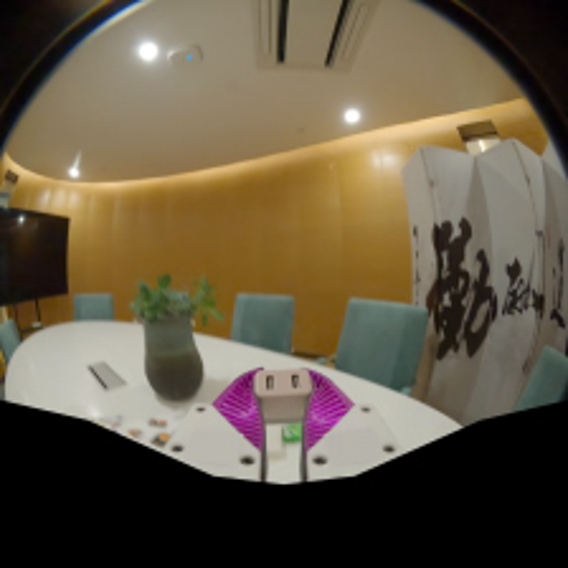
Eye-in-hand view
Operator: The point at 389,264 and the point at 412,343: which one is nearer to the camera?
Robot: the point at 412,343
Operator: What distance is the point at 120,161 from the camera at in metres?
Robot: The point at 120,161 sits about 1.85 meters away.
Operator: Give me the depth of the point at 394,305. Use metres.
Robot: I'd estimate 1.02 meters.
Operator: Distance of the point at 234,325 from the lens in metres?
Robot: Its depth is about 1.62 meters.
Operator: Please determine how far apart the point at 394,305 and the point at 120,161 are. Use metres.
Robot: I get 3.20 meters.
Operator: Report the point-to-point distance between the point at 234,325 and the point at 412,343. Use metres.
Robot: Roughly 1.22 meters in a straight line.
